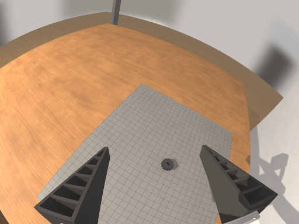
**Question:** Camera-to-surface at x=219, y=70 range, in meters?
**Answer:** 0.619 m

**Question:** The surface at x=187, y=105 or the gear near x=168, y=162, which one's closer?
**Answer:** the gear near x=168, y=162

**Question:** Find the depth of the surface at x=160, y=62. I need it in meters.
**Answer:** 0.506 m

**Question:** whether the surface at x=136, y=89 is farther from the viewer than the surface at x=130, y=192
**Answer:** yes

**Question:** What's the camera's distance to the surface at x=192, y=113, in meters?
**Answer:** 0.356 m

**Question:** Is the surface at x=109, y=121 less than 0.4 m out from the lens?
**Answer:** yes

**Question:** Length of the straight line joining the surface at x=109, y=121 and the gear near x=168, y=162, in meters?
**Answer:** 0.148 m

